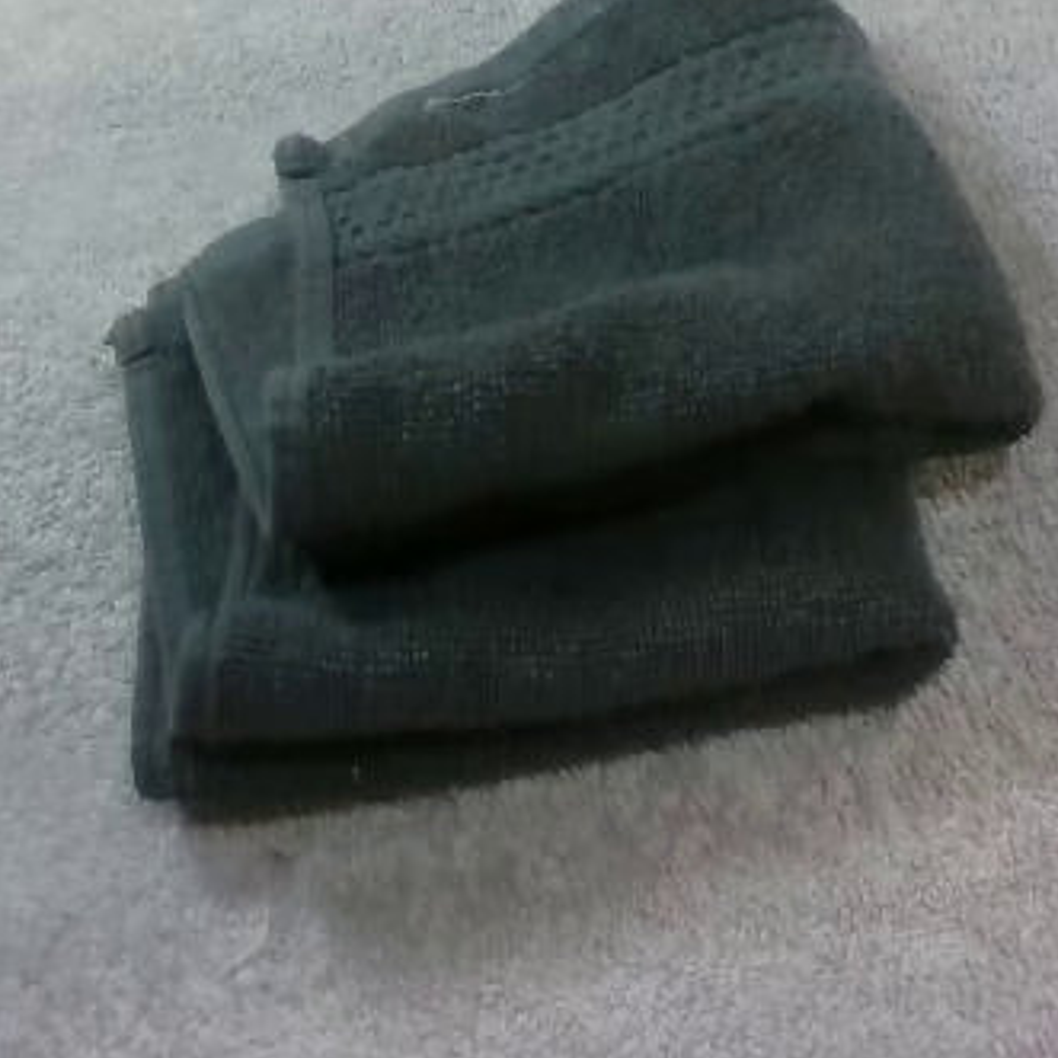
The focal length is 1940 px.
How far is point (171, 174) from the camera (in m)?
0.459
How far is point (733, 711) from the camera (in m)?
0.332
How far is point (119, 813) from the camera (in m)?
0.342
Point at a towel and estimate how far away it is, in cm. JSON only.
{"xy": [529, 433], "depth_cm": 33.9}
